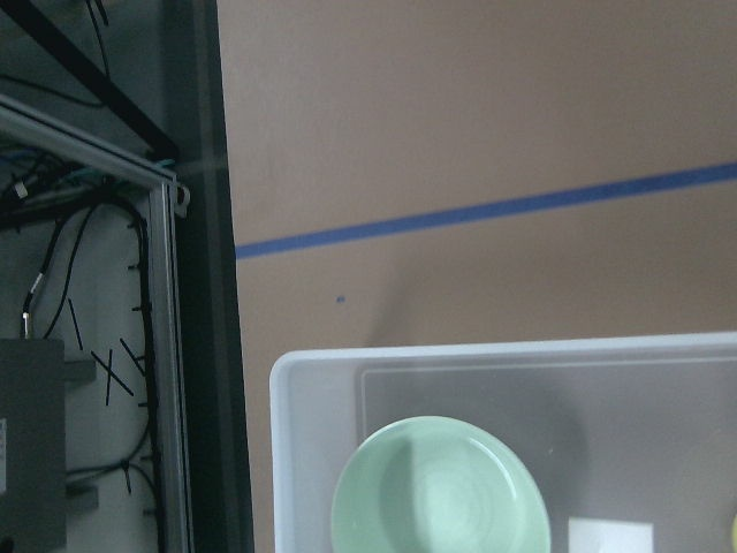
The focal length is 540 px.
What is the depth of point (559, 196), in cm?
33.1
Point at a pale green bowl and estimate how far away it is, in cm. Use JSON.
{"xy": [431, 484], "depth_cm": 33.6}
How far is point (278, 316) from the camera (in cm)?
37.9
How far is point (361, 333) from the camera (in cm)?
36.1
